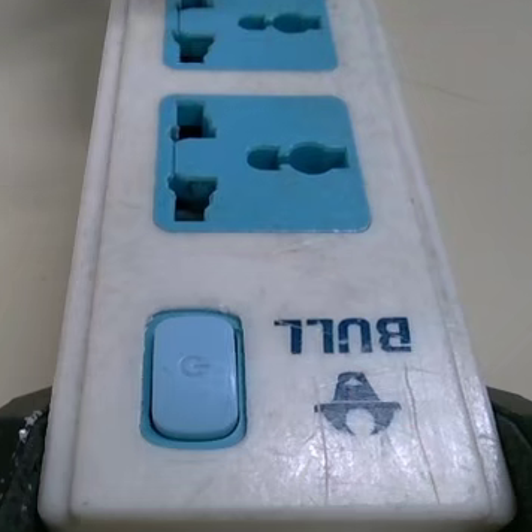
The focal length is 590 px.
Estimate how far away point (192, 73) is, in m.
0.11
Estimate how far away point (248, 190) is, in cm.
9.3
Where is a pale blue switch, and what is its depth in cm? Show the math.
Position in the image: (195, 381)
Edges: (151, 376), (238, 376)
Apparent span = 238 - 151 = 87 px
Physical span: about 1.1 cm
Distance = focal length * physical span / apparent span = 590 * 1.1 / 87 = 7.5 cm
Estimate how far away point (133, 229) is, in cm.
8.9
